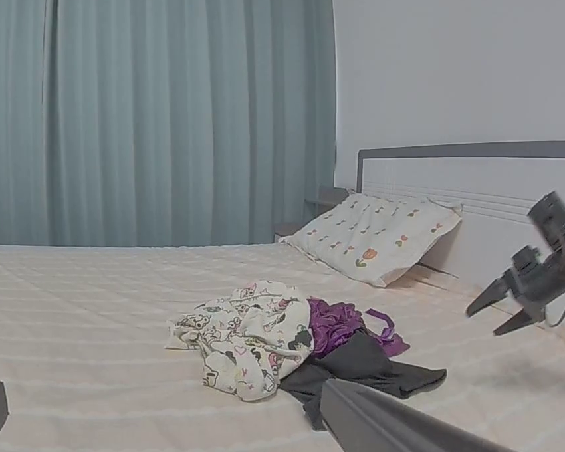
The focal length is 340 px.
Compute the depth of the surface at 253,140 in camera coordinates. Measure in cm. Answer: About 190 cm from the camera.
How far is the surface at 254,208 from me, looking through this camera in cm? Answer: Roughly 198 cm from the viewpoint.
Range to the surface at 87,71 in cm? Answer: I'd estimate 152 cm.
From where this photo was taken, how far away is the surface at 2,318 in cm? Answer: 61 cm or so.
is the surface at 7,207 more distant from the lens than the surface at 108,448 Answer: yes
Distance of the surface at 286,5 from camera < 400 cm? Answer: yes
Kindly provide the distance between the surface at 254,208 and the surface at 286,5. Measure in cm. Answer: Looks like 120 cm.
